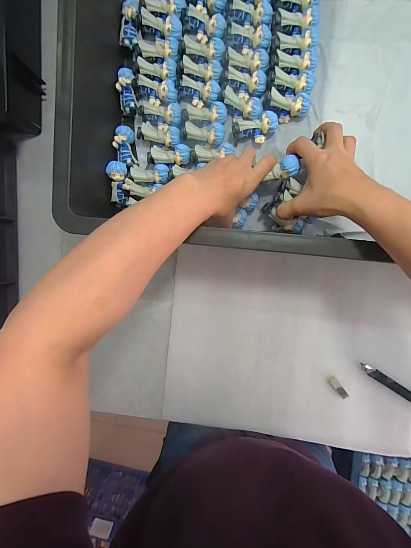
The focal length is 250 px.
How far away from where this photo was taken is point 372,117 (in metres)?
0.353

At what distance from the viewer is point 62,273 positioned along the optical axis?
18.2 cm

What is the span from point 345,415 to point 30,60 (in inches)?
29.29

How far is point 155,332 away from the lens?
43.6 centimetres

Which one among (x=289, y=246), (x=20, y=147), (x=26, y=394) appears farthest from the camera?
(x=20, y=147)

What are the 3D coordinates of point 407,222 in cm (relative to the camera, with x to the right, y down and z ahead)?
(17.5, -4.5, 22.0)

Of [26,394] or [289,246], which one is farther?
[289,246]

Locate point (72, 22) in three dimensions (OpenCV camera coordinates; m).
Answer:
(-0.146, -0.275, 0.278)

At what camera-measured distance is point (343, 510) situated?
0.195 meters

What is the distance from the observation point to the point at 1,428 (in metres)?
0.133

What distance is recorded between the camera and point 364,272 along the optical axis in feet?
1.263

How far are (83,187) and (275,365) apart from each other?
1.270 ft

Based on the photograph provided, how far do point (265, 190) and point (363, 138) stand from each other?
0.149 m

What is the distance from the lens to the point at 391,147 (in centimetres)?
36.2

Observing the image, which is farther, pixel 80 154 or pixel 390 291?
pixel 390 291

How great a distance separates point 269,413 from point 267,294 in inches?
8.00

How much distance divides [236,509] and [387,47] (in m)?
0.558

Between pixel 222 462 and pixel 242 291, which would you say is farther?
pixel 242 291

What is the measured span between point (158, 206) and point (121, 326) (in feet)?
0.895

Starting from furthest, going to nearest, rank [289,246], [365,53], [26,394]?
[365,53], [289,246], [26,394]

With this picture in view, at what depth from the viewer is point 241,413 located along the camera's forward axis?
1.399ft

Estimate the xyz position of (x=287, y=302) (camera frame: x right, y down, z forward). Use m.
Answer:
(0.130, 0.045, 0.406)

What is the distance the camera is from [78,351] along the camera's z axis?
17.8cm
